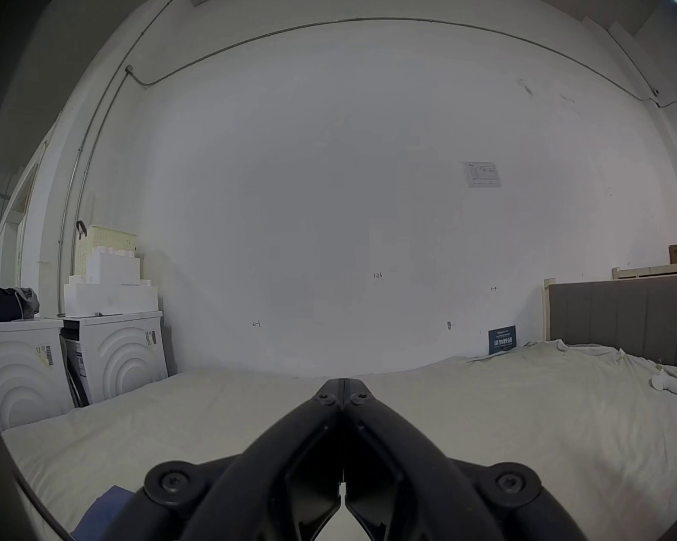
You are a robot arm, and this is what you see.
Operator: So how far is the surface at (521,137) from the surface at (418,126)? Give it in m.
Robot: Approx. 0.722 m.
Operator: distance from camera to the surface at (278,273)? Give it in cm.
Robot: Approx. 123.6 cm.
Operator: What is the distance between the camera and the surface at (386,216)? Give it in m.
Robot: Approx. 1.200 m.
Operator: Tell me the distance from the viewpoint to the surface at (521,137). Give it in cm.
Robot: Approx. 114.2 cm.
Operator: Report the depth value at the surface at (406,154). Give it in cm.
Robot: Approx. 121.6 cm.
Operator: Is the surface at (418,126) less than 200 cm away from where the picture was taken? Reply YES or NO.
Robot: YES.
